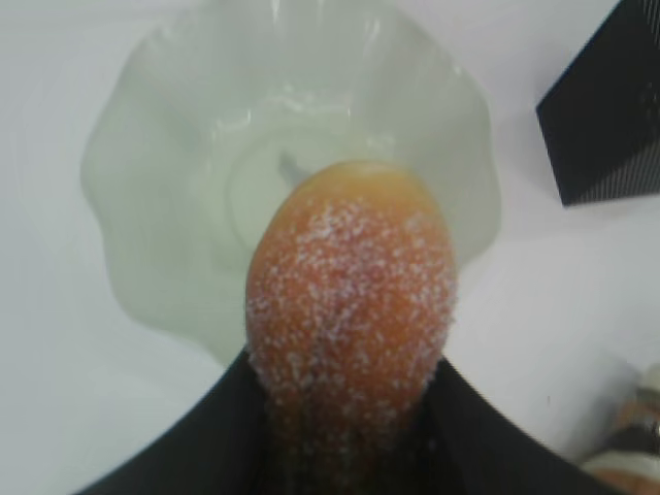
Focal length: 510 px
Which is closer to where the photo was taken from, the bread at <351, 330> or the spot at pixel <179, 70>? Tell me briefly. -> The bread at <351, 330> is in front.
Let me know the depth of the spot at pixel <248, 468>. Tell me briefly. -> Maybe 7.4 centimetres.
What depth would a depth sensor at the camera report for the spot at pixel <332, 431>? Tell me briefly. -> The depth is 9.0 centimetres.
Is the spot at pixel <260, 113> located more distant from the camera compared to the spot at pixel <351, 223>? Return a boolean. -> true
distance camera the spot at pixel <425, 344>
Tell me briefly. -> Depth: 9.4 centimetres.
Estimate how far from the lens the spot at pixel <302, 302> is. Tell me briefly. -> It's roughly 9.1 centimetres from the lens.
